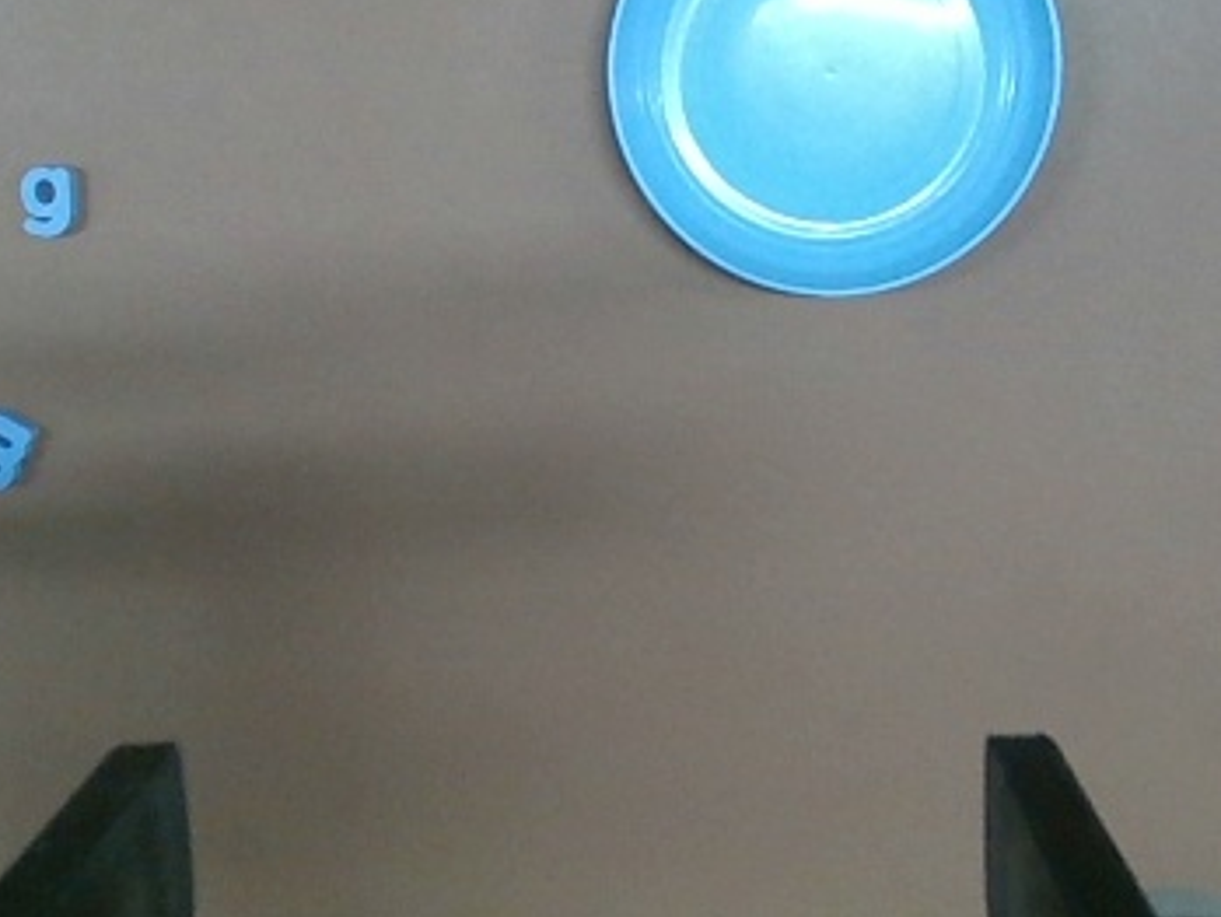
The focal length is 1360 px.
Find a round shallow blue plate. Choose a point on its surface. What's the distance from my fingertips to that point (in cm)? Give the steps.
Where the fingertips would meet: pixel (590, 757), depth ≈ 16.4 cm
Round shallow blue plate: pixel (837, 29), depth ≈ 60.7 cm
Ahead = object depth - fingertip depth = 60.7 - 16.4 = 44.3 cm
Right of the fingertips ≈ 8.2 cm
Down from the fingertips ≈ -16.5 cm
Total distance = √(ahead² + right² + down²) = √(44.3² + 8.2² + (-16.5)²) = 48.0 cm
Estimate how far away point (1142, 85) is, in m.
0.609
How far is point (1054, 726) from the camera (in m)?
0.652
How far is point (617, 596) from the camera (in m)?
0.651
